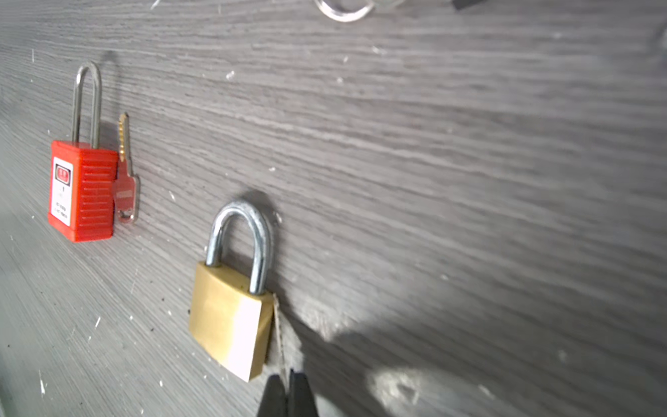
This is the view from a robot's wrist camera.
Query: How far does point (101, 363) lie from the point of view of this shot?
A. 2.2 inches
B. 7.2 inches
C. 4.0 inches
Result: B
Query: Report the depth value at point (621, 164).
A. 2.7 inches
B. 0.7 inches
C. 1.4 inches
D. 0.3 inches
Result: A
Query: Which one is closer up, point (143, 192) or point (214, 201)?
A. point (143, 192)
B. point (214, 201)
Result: B
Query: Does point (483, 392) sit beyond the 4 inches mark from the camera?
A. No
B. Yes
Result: A
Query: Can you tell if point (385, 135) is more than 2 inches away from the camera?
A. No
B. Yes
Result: B
